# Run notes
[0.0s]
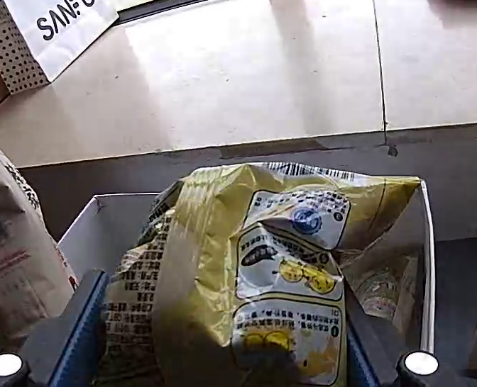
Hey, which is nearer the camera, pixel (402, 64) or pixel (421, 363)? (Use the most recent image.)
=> Pixel (421, 363)
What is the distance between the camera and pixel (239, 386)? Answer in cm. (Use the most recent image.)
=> 8.9 cm
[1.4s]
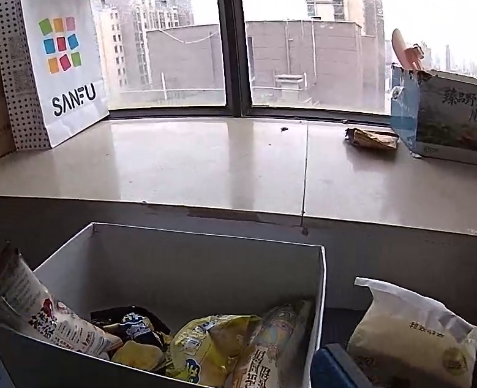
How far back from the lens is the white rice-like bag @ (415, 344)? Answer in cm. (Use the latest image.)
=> 30.7 cm
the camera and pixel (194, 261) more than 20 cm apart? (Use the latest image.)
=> Yes
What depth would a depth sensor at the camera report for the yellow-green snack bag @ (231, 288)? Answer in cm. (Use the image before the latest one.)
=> 9.5 cm
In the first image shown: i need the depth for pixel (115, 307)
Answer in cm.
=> 9.9 cm
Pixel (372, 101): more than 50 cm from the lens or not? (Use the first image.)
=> No
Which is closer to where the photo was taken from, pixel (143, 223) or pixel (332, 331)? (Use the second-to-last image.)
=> Pixel (332, 331)
